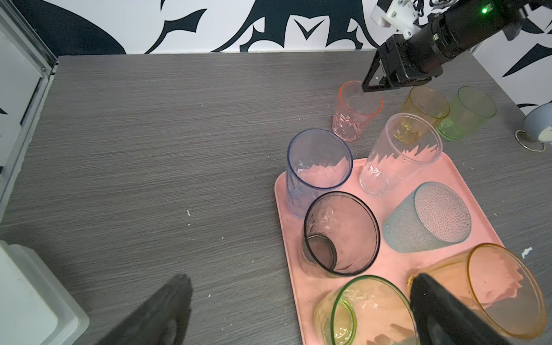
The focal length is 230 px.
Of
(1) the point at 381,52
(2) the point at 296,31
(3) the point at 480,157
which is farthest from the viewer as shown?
(2) the point at 296,31

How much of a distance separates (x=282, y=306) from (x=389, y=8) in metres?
0.45

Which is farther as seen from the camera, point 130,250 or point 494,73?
point 494,73

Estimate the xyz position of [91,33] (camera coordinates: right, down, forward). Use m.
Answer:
(-0.398, -0.284, 0.528)

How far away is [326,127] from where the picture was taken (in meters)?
0.48

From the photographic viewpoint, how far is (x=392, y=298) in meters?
0.23

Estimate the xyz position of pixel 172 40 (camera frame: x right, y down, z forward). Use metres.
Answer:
(-0.245, -0.298, 0.562)

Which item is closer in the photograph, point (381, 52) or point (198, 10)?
point (381, 52)

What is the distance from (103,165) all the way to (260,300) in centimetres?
33.1

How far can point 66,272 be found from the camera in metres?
0.34

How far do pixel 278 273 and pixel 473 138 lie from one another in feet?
1.76

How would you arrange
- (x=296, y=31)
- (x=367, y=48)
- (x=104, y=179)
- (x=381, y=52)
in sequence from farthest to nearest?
(x=367, y=48) → (x=296, y=31) → (x=104, y=179) → (x=381, y=52)

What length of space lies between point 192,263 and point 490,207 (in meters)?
0.55

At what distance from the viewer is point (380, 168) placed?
0.34 m

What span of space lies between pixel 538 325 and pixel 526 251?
0.27 m

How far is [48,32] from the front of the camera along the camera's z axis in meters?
0.52

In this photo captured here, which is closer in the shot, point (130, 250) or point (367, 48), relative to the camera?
point (130, 250)

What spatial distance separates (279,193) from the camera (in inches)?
15.91

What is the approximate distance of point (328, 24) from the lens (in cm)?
58.6

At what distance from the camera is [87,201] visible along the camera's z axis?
0.39 meters

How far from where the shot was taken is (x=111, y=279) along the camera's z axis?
13.51 inches

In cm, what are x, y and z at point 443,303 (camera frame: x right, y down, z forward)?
(5.6, 4.0, 7.3)

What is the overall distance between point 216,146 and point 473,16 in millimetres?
419
